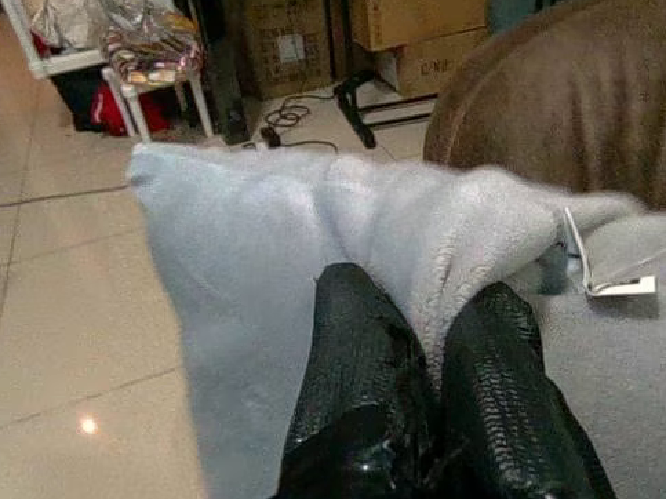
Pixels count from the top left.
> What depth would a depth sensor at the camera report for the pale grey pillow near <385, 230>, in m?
0.097 metres
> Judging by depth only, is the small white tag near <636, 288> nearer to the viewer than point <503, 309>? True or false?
False
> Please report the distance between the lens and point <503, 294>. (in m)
0.076 metres
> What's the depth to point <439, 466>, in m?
0.063 metres
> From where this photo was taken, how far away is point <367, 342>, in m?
0.068 metres
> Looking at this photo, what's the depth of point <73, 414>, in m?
1.094 metres
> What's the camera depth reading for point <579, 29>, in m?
0.641 metres
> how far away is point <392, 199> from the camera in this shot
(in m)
0.106 metres
